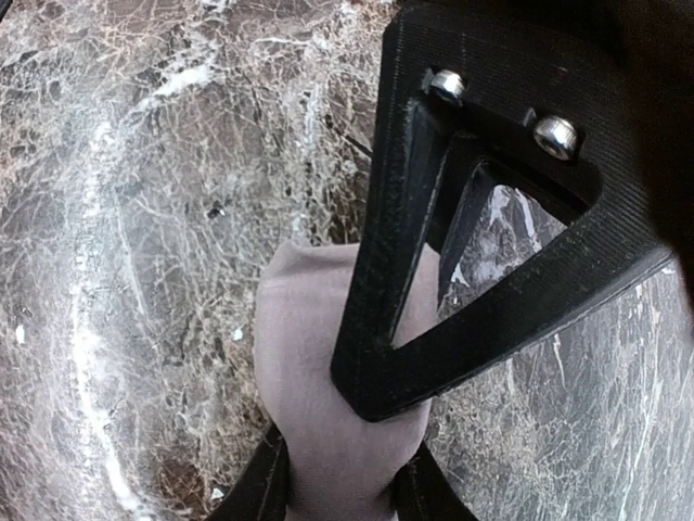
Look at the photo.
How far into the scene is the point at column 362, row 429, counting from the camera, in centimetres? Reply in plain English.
Roughly 7.6 centimeters.

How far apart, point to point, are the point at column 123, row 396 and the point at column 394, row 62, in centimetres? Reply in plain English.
They're about 10.2 centimeters apart.

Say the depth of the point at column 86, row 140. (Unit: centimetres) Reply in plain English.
Approximately 8.9 centimeters.

